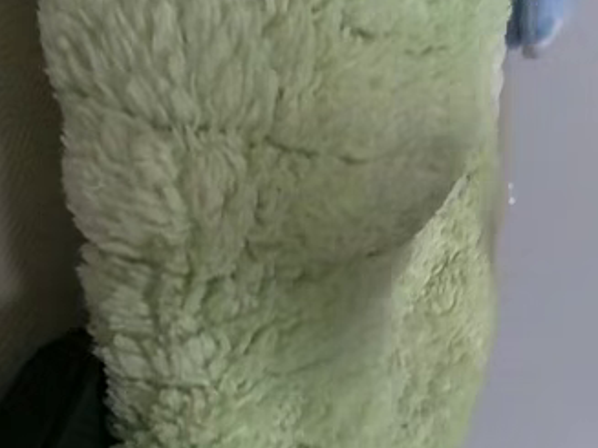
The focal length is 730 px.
The z-distance from the camera to the spot at pixel (x=421, y=335) is 12.5 cm.
Comparing the spot at pixel (x=121, y=289) and the spot at pixel (x=357, y=291), the smaller distance from the camera belongs to the spot at pixel (x=121, y=289).
The spot at pixel (x=30, y=320) has a depth from the camera of 7.6 cm.
Relative to the camera, the spot at pixel (x=286, y=229) sits at a depth of 7.7 cm.
From the spot at pixel (x=121, y=289) to the spot at pixel (x=357, y=291) it is 3.3 cm.
